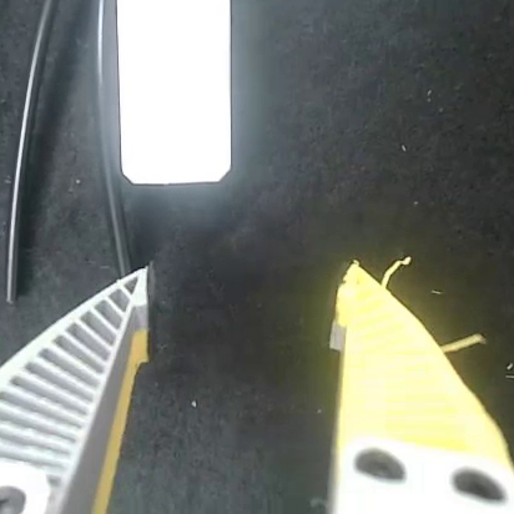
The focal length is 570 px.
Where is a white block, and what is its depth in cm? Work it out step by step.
Position in the image: (174, 53)
Opposite edges: (119, 49), (230, 49)
Span in the image = 230 - 119 = 111 px
Actual span ≈ 2.1 cm
Depth = focal length * actual span / span in the image = 570 * 2.1 / 111 = 10.8 cm
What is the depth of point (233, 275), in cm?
14.0
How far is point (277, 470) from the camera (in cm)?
14.5
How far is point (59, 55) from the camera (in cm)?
13.5
